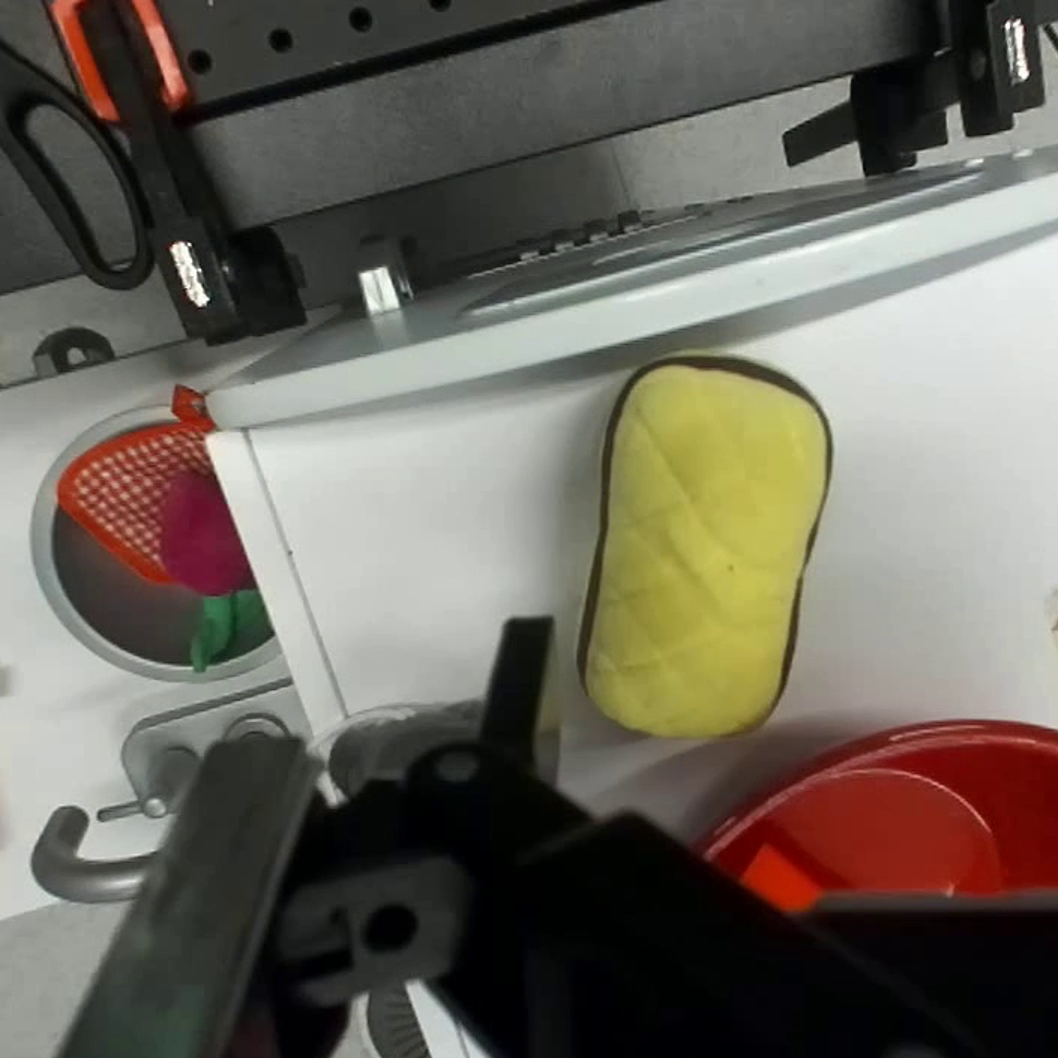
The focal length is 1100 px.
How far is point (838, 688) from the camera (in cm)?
30.1
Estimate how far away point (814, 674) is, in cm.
29.9
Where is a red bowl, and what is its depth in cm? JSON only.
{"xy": [964, 808], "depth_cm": 30.4}
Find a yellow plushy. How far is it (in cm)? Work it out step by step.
Location: (716, 462)
Endpoints: (677, 736), (731, 359)
Size in the image = √((731 - 677)² + (736 - 359)²) = 381 px
Physical size ≈ 8.6 cm
Depth = focal length · physical size / size in the image = 1100 · 8.6 / 381 = 24.8 cm
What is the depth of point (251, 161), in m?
0.355
